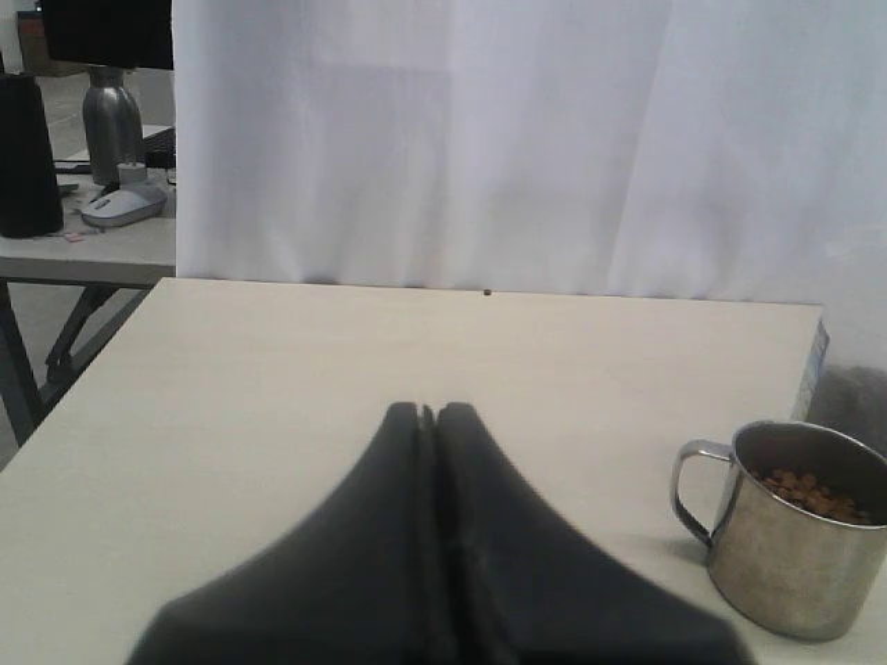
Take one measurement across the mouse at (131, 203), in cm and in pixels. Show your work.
True span ≈ 11.4 cm
Endpoints: (83, 220), (165, 192)
Span in the image = √((165 - 83)² + (220 - 192)²) = 87 px
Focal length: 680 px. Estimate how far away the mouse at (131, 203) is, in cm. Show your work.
Distance from the camera = focal length · true span / span in the image = 680 · 11.4 / 87 = 89.1 cm
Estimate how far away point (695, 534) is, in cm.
38.3
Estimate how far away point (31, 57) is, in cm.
489.1
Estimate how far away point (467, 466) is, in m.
0.091
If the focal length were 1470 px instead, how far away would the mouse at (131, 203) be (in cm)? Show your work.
Distance from the camera = focal length · true span / span in the image = 1470 · 11.4 / 87 = 192.6 cm
